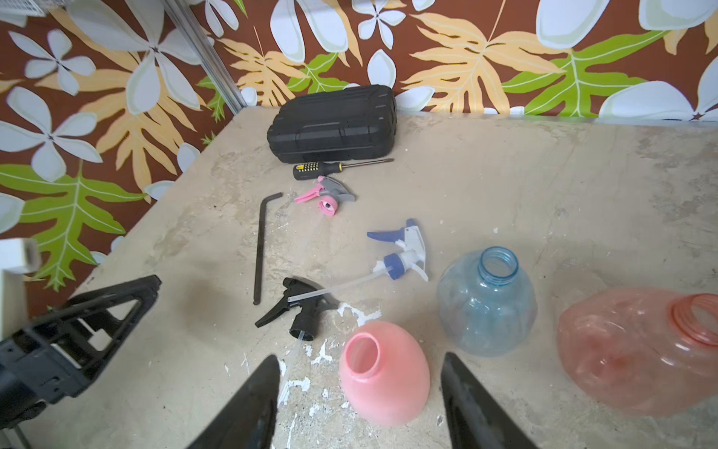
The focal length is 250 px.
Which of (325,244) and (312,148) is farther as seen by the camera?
(312,148)

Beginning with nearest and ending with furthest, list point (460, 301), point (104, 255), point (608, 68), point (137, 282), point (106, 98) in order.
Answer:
point (460, 301)
point (137, 282)
point (608, 68)
point (106, 98)
point (104, 255)

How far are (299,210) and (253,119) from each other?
374mm

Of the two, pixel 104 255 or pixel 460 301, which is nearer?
pixel 460 301

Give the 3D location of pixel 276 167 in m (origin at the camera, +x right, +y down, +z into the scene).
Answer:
(-0.177, -0.115, 0.544)

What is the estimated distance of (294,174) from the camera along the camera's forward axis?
485 millimetres

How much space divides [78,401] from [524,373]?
0.591 m

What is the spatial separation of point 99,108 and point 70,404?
0.498 m

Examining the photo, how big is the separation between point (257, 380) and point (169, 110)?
766mm

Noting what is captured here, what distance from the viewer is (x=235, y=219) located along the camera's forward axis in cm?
48.8

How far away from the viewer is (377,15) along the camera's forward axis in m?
0.452

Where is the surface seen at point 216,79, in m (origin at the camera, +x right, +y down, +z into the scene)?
(-0.396, -0.376, 0.702)

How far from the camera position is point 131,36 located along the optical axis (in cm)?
53.8

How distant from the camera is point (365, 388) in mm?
177

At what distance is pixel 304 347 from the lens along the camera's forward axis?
0.328 meters

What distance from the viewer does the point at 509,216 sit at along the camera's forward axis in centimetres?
35.5

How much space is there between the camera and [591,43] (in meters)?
0.367

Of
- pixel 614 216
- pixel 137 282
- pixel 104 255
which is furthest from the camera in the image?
pixel 104 255

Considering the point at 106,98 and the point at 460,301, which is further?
the point at 106,98

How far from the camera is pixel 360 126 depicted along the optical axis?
1.431 feet

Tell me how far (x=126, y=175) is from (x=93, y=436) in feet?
1.554

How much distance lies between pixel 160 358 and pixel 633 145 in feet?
2.449

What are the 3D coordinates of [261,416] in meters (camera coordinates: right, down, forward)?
(-0.030, 0.055, 0.078)
